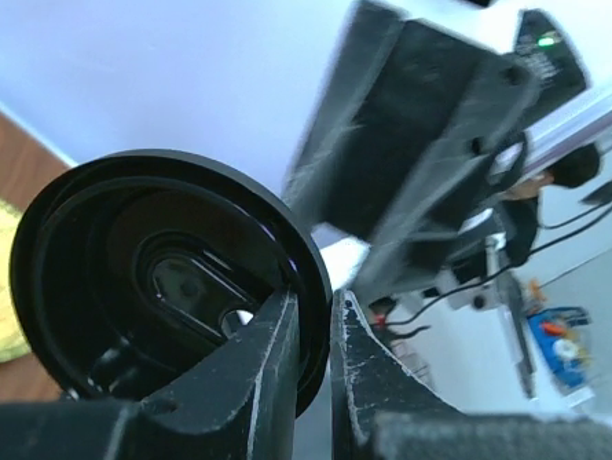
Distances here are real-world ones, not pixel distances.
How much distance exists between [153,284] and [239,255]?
0.099 ft

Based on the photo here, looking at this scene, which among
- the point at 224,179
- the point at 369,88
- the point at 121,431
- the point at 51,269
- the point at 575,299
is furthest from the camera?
the point at 575,299

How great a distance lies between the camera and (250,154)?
30.70 inches

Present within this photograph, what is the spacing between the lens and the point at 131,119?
73.5 cm

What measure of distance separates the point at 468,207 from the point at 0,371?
1.468 feet

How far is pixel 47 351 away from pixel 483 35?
20.6 cm

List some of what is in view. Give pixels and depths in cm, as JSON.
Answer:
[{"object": "black lid", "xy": [157, 272], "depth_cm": 16.0}]

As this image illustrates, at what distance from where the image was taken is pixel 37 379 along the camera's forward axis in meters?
0.513

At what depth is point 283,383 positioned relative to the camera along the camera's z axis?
0.356 feet

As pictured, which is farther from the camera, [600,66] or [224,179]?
[600,66]

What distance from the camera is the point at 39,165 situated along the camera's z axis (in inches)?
26.21

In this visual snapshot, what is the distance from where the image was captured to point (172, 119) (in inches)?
29.05

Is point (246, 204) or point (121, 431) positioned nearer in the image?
point (121, 431)

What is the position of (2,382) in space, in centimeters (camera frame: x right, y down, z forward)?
(-26.2, 13.1, 48.4)

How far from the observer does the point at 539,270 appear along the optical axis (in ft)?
7.555

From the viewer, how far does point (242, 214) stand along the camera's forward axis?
0.133 m

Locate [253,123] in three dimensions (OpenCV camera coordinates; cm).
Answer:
(-7.2, -14.9, 74.8)
